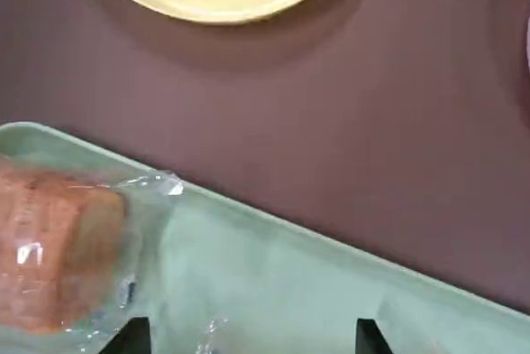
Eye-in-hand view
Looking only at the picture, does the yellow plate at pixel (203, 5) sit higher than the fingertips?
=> yes
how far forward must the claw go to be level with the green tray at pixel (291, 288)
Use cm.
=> 5.0cm
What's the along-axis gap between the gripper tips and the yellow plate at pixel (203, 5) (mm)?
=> 60mm
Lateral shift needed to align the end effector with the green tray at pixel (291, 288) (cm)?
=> right 1.8cm
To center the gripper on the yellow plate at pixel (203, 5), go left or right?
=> left
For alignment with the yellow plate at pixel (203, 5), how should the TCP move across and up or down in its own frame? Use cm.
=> left 3.3cm; up 16.0cm
